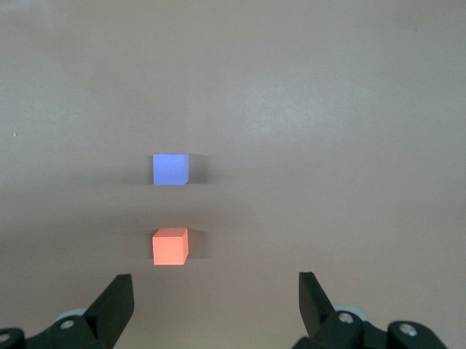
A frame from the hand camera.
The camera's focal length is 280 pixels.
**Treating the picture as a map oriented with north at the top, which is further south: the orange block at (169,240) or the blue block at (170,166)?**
the orange block

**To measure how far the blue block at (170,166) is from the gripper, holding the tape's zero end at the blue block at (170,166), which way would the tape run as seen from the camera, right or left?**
right

